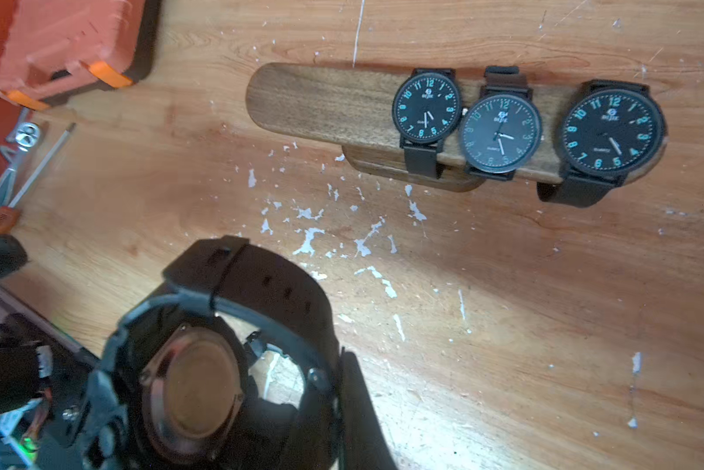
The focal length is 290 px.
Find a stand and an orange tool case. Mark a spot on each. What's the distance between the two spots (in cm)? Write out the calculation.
Stand: at (334, 105), depth ≈ 20.6 cm
Orange tool case: at (75, 24), depth ≈ 40.4 cm
Offset across the image ≈ 39.5 cm
Depth offset = 40.4 - 20.6 = 19.8 cm
Straight-line distance = √(offset across the image² + depth offset²) = √(39.5² + 19.8²) = 44.2 cm
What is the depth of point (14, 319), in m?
0.383
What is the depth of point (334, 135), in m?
0.205
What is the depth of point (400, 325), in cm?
23.7
